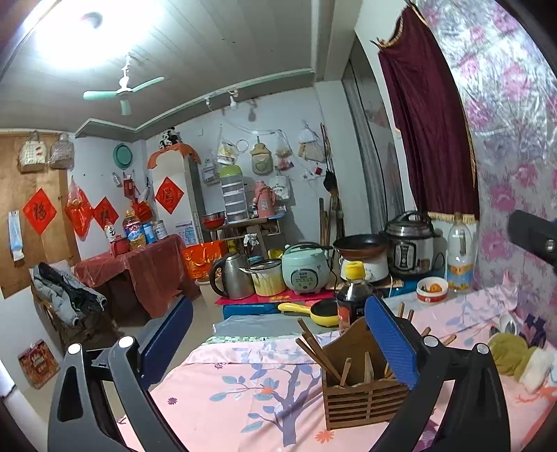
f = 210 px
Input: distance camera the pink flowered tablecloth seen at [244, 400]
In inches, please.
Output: ~13.8 in
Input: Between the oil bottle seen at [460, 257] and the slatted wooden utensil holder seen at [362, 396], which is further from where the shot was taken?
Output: the oil bottle
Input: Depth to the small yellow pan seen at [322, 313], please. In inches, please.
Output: ~26.0 in
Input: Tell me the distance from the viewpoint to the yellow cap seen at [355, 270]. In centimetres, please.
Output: ~34.0 cm
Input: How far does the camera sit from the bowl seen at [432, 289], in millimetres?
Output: ~589 mm
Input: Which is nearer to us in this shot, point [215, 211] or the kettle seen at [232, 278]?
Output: the kettle seen at [232, 278]
